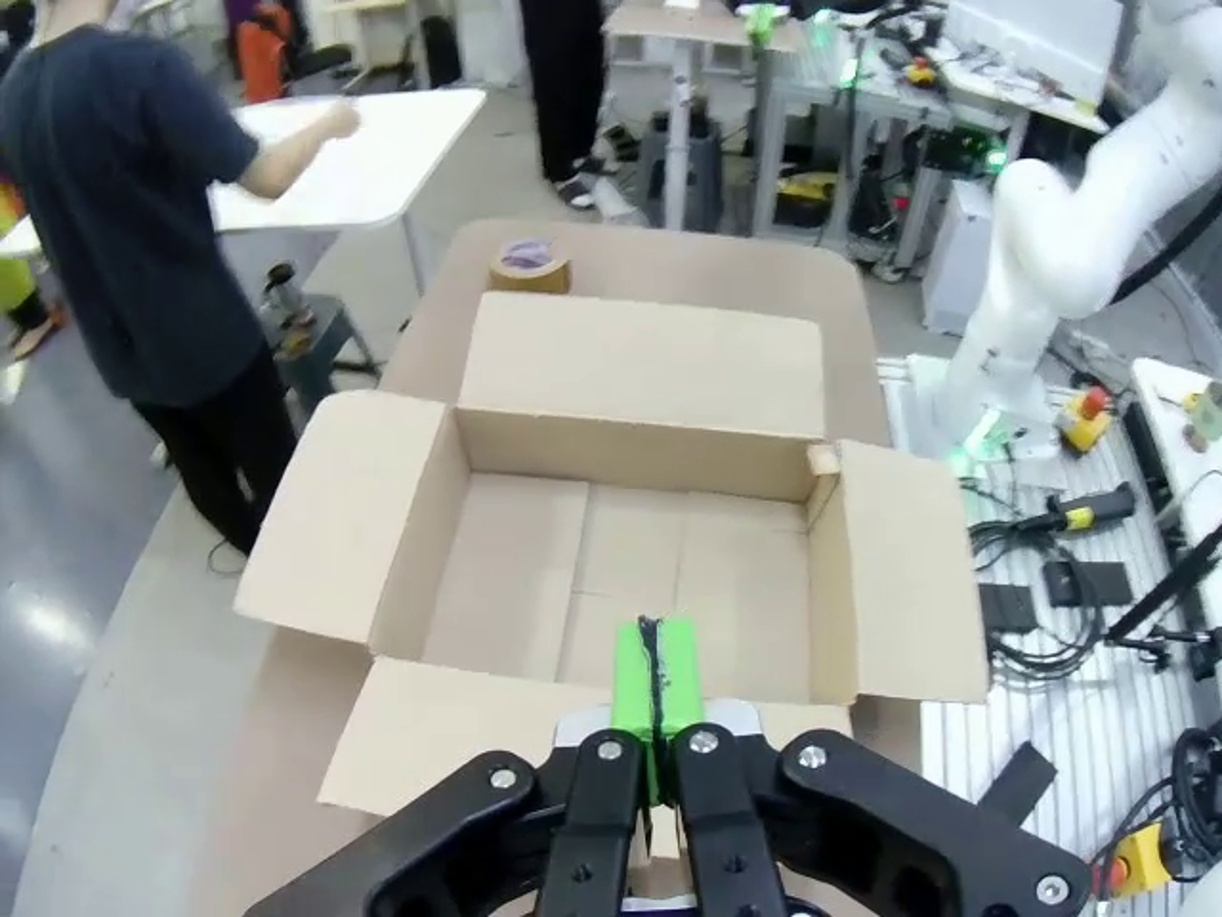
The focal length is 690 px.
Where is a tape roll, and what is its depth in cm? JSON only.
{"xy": [527, 268], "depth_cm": 85.2}
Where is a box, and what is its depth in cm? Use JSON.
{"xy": [631, 463], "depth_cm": 66.4}
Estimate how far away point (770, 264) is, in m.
0.94
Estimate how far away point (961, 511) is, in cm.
56.1
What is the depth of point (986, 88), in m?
1.74
